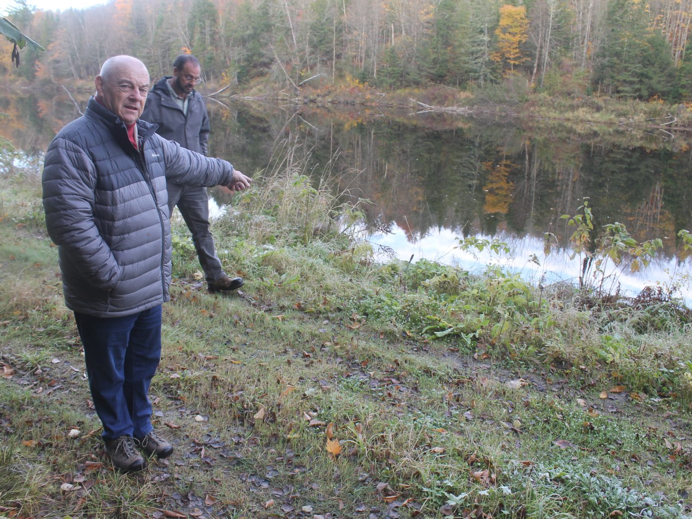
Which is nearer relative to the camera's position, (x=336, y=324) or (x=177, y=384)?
(x=177, y=384)

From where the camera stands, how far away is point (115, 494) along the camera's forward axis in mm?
2722

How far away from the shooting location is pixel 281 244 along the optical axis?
310 inches

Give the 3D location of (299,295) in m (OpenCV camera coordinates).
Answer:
(-0.50, 0.38, 5.87)

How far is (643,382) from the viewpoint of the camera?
4.60 meters

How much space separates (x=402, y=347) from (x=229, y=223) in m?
4.75

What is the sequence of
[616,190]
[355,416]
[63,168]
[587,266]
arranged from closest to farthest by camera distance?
[63,168] → [355,416] → [587,266] → [616,190]

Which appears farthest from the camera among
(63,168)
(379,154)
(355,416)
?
(379,154)

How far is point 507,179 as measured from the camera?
18263mm

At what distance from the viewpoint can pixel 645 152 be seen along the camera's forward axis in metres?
24.9

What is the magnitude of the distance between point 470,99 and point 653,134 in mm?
14696

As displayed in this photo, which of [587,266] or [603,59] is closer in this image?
[587,266]

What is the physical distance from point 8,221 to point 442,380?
258 inches

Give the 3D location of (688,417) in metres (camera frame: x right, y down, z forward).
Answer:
(2.58, 1.19, 4.18)

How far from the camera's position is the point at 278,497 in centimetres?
289

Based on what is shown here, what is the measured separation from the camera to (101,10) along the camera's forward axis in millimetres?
76939

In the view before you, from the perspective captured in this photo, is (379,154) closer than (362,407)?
No

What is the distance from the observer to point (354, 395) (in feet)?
12.9

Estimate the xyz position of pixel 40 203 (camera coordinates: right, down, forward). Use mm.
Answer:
(-4897, -903, 8717)

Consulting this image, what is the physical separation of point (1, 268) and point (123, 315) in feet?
13.3

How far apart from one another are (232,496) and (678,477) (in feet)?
8.69

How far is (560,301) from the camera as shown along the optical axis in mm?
6327

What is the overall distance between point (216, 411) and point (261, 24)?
6149 centimetres
